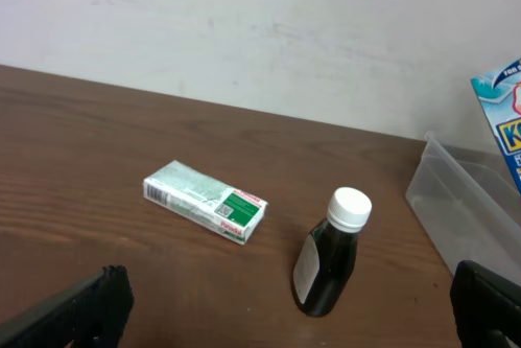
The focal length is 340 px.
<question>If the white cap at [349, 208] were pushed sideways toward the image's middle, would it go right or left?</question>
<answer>left</answer>
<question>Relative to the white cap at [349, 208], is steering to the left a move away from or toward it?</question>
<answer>away from</answer>
